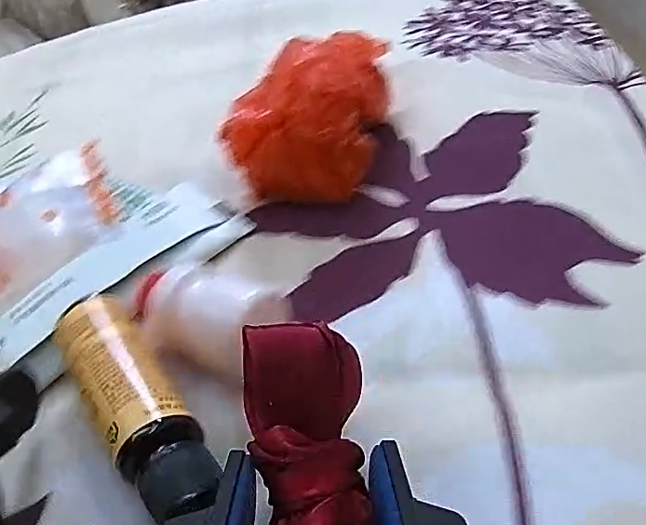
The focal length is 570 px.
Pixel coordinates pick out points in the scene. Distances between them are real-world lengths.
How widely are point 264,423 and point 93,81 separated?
277 mm

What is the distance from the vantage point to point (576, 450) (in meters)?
0.117

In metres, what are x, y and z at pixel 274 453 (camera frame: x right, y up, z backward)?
(-0.009, -0.037, -0.106)

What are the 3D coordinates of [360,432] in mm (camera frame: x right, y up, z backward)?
(9, -40, -132)

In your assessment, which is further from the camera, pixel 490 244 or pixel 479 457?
pixel 490 244

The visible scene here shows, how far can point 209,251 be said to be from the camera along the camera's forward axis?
180 millimetres

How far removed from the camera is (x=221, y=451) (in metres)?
0.134

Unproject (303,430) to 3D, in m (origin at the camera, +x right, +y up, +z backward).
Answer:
(-0.004, -0.034, -0.111)

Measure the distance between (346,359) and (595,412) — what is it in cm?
6.3

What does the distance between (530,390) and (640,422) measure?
0.029 meters

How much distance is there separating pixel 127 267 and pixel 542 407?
0.126m

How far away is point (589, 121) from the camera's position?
0.204m

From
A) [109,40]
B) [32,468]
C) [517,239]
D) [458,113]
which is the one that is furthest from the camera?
[109,40]

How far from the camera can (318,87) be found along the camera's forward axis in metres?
0.171

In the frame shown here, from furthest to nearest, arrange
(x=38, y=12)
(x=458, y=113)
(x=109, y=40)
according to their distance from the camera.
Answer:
(x=38, y=12)
(x=109, y=40)
(x=458, y=113)

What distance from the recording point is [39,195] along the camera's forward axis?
187 mm

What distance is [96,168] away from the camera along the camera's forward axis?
0.196m

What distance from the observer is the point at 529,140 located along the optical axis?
0.653ft

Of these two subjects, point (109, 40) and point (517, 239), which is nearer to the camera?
point (517, 239)

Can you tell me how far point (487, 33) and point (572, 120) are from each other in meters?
0.091

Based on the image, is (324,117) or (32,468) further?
(324,117)

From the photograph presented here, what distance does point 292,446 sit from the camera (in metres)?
0.107

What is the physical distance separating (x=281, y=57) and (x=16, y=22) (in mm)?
1193
